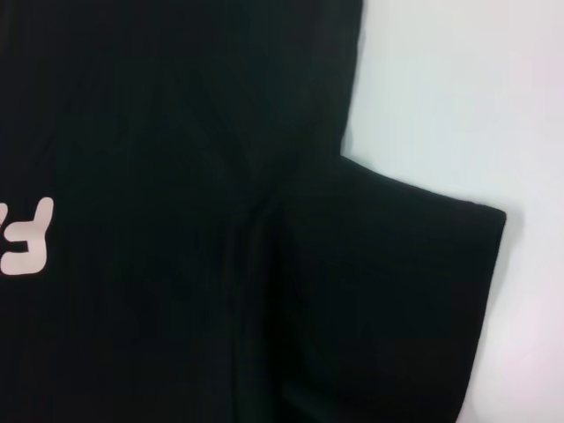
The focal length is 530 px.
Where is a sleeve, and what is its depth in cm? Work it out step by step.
Location: (384, 264)
Edge pixels: (275, 281), (481, 327)
Span in pixels = √((481 - 275)² + (327 - 281)²) = 211 px
Physical span ≈ 9.1 cm
Depth = focal length × physical span / span in pixels = 530 × 9.1 / 211 = 22.9 cm
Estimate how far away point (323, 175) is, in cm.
26.0
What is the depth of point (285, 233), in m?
0.258
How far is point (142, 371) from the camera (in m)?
0.266
